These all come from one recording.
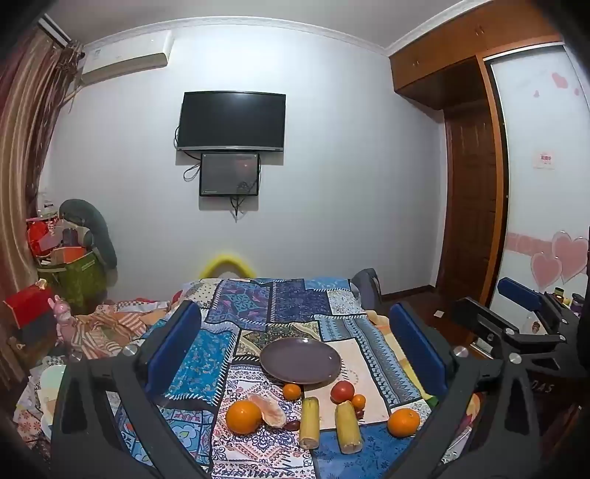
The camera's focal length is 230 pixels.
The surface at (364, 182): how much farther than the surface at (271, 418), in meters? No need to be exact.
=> ~1.4 m.
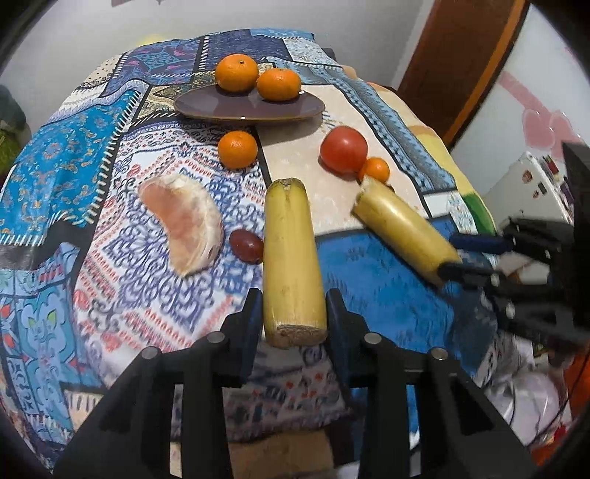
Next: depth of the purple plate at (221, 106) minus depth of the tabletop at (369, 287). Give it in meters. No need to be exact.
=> ~0.1 m.
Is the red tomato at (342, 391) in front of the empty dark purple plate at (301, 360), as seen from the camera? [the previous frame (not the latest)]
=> Yes.
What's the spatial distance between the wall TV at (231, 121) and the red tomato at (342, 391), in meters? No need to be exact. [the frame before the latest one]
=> ~1.5 m.
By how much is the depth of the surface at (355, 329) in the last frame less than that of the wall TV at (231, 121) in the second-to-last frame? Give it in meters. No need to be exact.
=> 1.2 m.
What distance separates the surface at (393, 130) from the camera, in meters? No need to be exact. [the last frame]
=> ~0.3 m.
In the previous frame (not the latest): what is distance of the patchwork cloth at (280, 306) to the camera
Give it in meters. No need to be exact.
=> ~0.8 m.
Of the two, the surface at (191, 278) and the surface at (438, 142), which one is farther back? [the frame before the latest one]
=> The surface at (438, 142).
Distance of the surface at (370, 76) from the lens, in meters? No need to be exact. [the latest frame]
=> ~1.6 m.
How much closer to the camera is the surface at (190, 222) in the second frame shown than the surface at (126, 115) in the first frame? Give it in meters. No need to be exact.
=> 1.0 m.
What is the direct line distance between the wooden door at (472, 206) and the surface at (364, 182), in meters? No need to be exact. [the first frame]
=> ~1.1 m.
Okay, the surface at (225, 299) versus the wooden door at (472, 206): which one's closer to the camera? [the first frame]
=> The surface at (225, 299).
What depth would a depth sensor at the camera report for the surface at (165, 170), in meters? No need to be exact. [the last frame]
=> ~0.2 m.
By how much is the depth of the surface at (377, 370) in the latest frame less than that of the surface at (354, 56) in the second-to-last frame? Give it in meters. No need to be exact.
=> 1.5 m.
